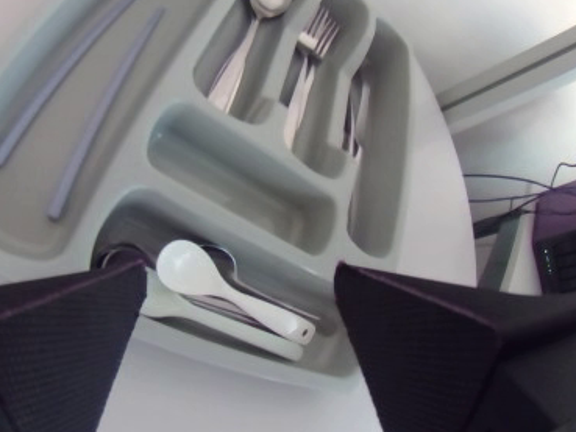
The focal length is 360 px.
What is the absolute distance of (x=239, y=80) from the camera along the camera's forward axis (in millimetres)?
251

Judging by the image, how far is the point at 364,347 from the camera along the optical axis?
9.2 cm

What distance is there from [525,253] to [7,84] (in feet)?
2.942

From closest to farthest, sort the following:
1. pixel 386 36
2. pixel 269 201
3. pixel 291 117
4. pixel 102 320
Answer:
1. pixel 102 320
2. pixel 269 201
3. pixel 291 117
4. pixel 386 36

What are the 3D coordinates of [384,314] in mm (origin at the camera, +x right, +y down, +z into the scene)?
(24, 24, 82)

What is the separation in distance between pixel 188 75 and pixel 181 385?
0.576 ft

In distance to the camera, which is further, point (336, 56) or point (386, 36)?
point (386, 36)

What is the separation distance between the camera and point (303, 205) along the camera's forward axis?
231 millimetres

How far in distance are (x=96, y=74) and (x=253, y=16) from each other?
6.10 inches

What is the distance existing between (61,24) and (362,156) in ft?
0.876

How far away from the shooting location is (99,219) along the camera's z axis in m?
0.141

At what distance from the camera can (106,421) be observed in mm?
150

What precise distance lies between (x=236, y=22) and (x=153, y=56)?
91 millimetres

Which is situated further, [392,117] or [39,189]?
[392,117]

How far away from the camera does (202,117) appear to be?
7.12 inches

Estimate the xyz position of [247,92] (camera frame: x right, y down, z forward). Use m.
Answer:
(-0.029, -0.091, 0.250)

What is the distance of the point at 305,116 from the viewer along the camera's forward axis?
11.32 inches

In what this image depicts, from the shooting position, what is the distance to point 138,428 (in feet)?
0.524

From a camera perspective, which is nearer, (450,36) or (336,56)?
(336,56)

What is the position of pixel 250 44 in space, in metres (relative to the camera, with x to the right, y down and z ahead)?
(-0.028, -0.138, 0.262)

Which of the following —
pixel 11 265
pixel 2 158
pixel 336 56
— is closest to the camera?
pixel 11 265

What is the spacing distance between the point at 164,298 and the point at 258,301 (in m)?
0.064

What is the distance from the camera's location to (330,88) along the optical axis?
300 millimetres
